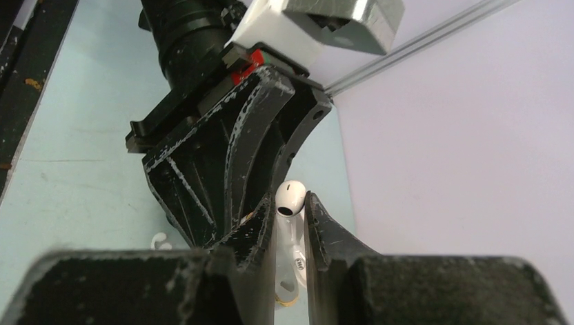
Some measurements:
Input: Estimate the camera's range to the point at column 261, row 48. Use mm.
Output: 144 mm
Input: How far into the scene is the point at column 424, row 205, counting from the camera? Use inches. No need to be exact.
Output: 28 in
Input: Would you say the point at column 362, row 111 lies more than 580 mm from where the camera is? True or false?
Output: true
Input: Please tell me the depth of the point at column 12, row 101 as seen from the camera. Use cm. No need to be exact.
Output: 31 cm
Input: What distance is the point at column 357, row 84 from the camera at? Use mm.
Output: 953 mm
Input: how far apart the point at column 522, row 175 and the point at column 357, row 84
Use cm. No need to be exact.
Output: 52 cm
